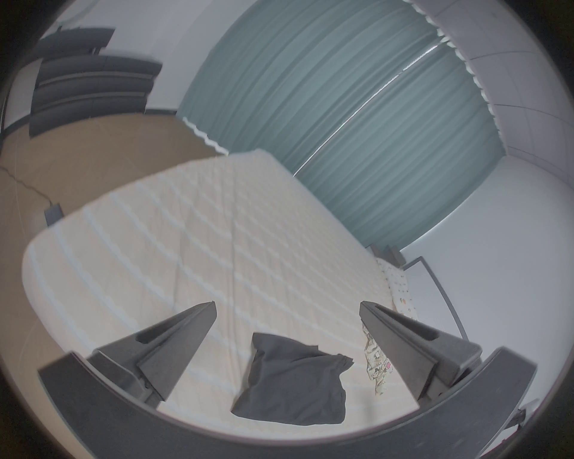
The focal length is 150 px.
Is the spot at pixel 203,274 nearer than 0.71 metres to the camera or not?

yes

Which one is farther, camera-wise: the spot at pixel 374,101 or the spot at pixel 196,299?

the spot at pixel 374,101

The spot at pixel 301,206 vs the spot at pixel 198,124, which is nearer the lens?

the spot at pixel 301,206

How far is it from the spot at pixel 203,274 over to the spot at pixel 374,101, in meters?

1.801 metres

Tell me the distance from the viewpoint to the spot at pixel 372,107. Measure in meters.

1.098 metres

The spot at pixel 343,245 is how far from the camera, in meters?

1.066 metres

In three-dimensional space, how far apart are the spot at pixel 196,299 and the spot at pixel 301,206, in meters?

0.798 metres

